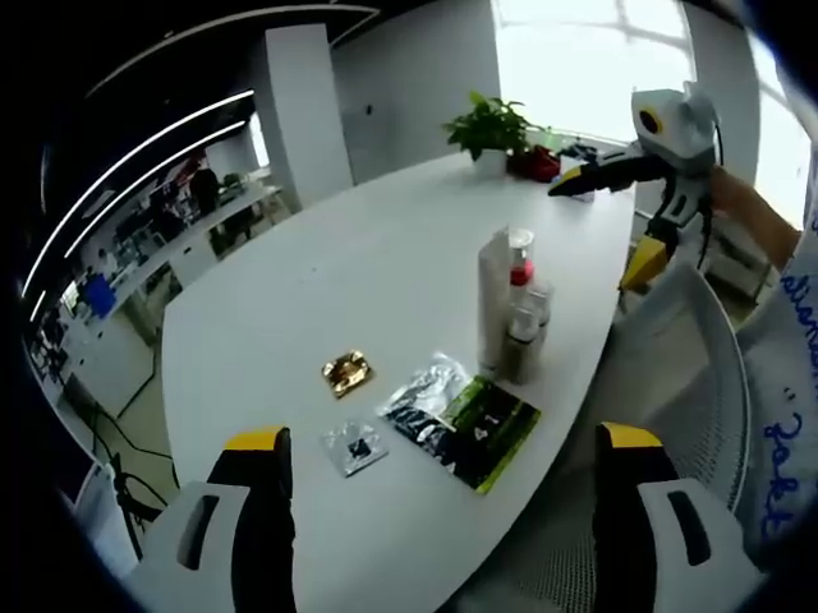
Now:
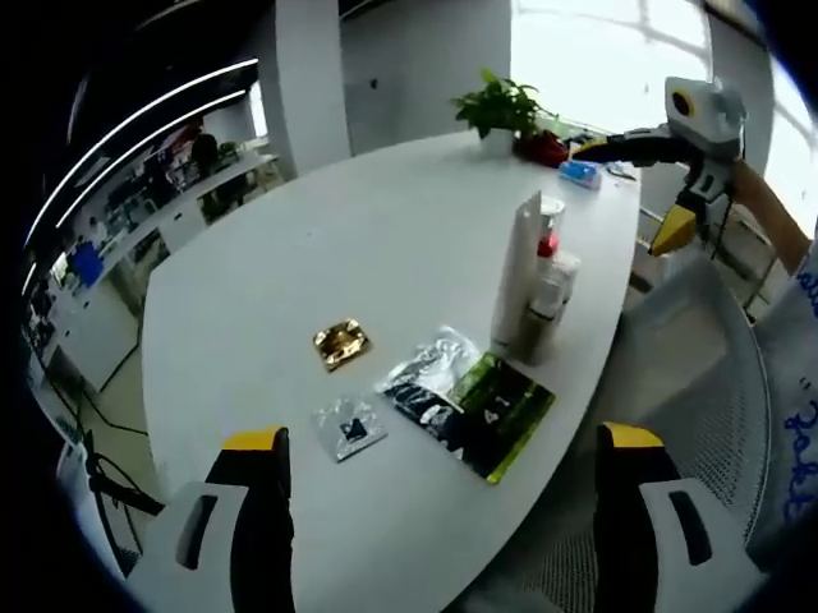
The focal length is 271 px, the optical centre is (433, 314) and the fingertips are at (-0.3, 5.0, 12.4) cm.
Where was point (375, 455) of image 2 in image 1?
[378, 471]
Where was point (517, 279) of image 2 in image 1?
[490, 310]
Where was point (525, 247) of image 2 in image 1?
[493, 282]
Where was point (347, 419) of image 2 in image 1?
[354, 440]
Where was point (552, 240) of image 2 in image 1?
[528, 268]
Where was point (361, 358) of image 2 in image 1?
[365, 385]
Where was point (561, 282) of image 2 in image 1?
[534, 310]
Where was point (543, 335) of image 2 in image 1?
[525, 357]
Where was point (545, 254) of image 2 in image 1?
[519, 283]
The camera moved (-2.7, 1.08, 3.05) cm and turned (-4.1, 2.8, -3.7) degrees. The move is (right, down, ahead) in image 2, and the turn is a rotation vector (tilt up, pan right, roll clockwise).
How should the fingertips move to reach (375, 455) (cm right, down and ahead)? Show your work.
Match in image 1: (378, 471)
Lens distortion: too large to triangulate
Depth ≈ 22.7 cm
Right of the camera ≈ -5.6 cm
Down from the camera ≈ 13.3 cm
Offset = (right, down, depth) - fingertips = (-5.6, 13.3, 22.7) - (-0.3, 5.0, 12.4) = (-5.3, 8.3, 10.3) cm
Between the fingers? no
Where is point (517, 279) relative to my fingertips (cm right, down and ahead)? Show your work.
Match in image 1: (490, 310)
Lens distortion: small
Without the rotation = (490, 310) rotated by (4.1, -2.8, 3.7) degrees = (477, 294)
Parallax in x = 477 - 517 = -40 px
Pixels from centre = 477 - 433 = 44 px
Depth = (focal length * move right - pixels from centre * move ahead) / parallax = (271 * (-2.7) - 44 * 3.05) / (-40) = (-731.7 - 134.2) / (-40) = -865.9 / (-40) = 21.6 cm
Right of the camera ≈ 6.9 cm
Down from the camera ≈ -2.9 cm
Offset = (right, down, depth) - fingertips = (6.9, -2.9, 21.6) - (-0.3, 5.0, 12.4) = (7.2, -7.9, 9.2) cm
Between the fingers? no
